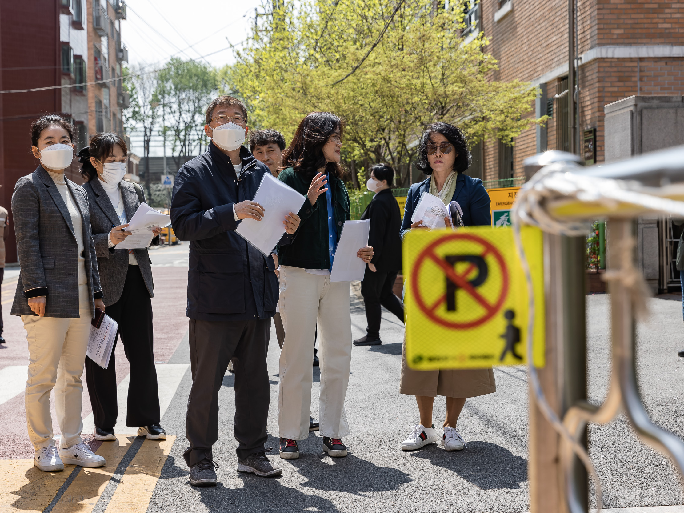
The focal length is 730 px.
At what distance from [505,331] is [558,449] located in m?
0.21

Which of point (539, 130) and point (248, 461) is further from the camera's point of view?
point (539, 130)

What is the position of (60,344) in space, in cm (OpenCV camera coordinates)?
(-168, 52, 434)

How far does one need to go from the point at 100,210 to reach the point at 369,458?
2.42 m

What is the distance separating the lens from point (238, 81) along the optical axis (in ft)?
69.7

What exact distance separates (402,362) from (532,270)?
373cm

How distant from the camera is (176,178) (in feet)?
13.5

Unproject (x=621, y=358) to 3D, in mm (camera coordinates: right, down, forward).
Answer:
(381, 139, 1001)

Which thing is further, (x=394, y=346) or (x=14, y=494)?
(x=394, y=346)

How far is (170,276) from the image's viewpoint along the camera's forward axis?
782 inches

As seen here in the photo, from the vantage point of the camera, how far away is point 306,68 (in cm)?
1555

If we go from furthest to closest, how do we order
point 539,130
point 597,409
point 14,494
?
point 539,130, point 14,494, point 597,409

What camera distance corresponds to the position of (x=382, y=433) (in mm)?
5019

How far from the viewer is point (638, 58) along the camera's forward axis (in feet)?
43.0

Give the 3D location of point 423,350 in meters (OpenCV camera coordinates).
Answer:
(0.13, 0.15, 1.21)

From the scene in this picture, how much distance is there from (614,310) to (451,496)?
9.94ft

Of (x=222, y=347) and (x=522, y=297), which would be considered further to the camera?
(x=222, y=347)

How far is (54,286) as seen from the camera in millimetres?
4276

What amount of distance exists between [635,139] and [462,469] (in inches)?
337

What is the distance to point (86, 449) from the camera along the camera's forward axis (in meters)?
4.41

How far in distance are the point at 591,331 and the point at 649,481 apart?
500 centimetres

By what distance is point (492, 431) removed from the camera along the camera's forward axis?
4.94 meters

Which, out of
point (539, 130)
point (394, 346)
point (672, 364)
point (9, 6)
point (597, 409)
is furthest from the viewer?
point (9, 6)
